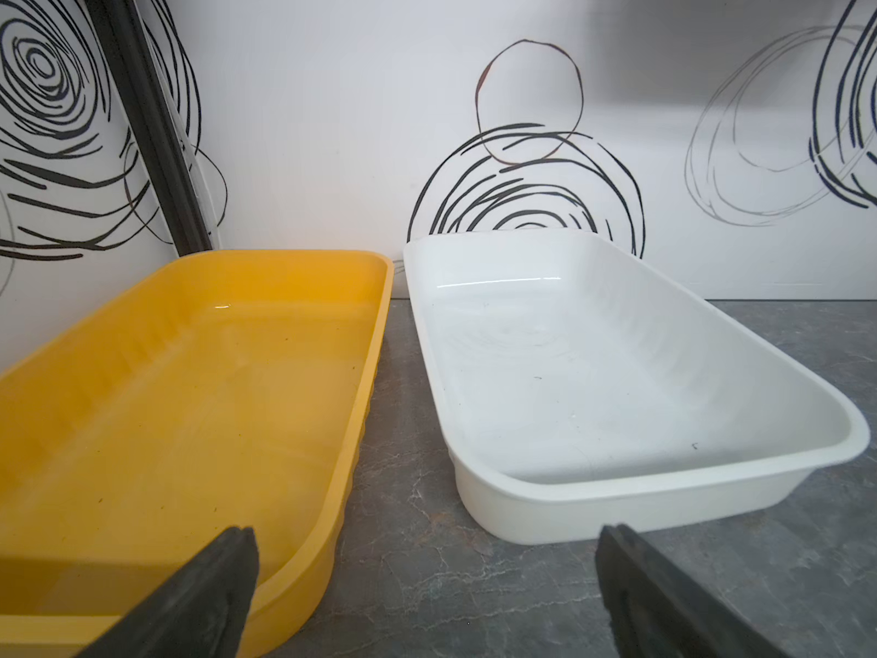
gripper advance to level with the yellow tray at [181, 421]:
18.1 centimetres.
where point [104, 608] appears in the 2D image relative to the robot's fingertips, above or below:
Below.
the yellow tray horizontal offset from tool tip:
Left: 20.2 centimetres.
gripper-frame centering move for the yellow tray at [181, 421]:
Left: 20.2 centimetres, down: 11.3 centimetres.
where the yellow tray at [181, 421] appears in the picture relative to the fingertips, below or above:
Above.
